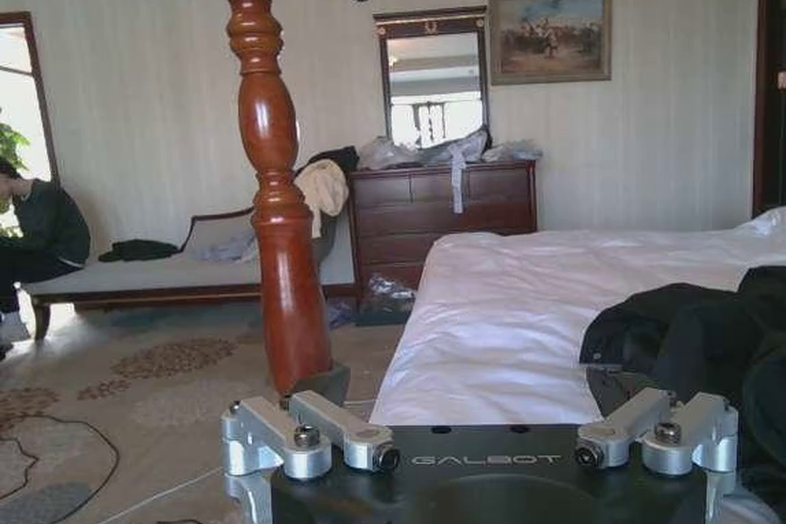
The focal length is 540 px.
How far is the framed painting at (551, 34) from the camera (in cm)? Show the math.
Physical size ~ 80.3 cm
Endpoints: (490, 37), (609, 32)
Size in pixels = sqrt((609 - 490)**2 + (37 - 32)**2) = 119 px
Distance from the camera = focal length * physical size / size in pixels = 540 * 80.3 / 119 = 364.4 cm
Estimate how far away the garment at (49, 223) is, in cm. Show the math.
Physical size ~ 39.8 cm
Endpoints: (43, 251), (58, 187)
Size in pixels = sqrt((58 - 43)**2 + (251 - 187)**2) = 66 px
Distance from the camera = focal length * physical size / size in pixels = 540 * 39.8 / 66 = 325.6 cm
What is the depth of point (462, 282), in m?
1.163
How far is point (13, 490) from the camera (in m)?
1.618
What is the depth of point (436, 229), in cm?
336.6
